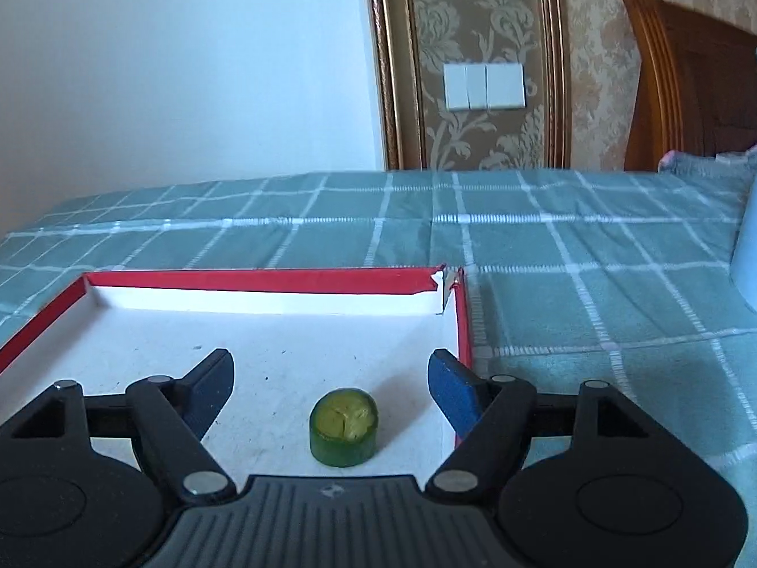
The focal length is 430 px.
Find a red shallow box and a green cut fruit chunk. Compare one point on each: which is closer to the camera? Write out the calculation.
Red shallow box: pixel (302, 334), depth ≈ 29.0 cm
Green cut fruit chunk: pixel (343, 417), depth ≈ 18.4 cm
Comparison: 18.4 < 29.0
Answer: green cut fruit chunk
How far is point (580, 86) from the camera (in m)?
0.81
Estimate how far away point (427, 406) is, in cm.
21.9
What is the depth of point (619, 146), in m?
0.87
